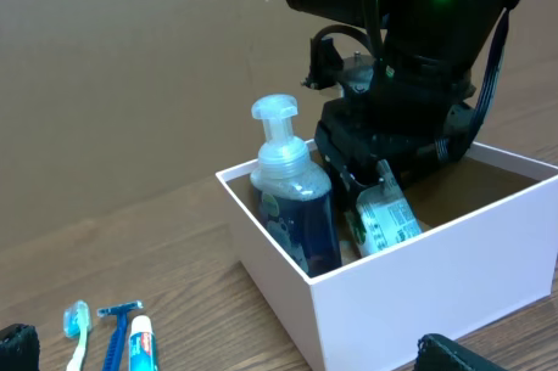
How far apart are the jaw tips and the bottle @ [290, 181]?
About 209 mm straight-line.
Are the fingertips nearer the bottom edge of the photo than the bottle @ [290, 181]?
Yes.
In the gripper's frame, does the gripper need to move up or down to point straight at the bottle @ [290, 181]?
Go down.
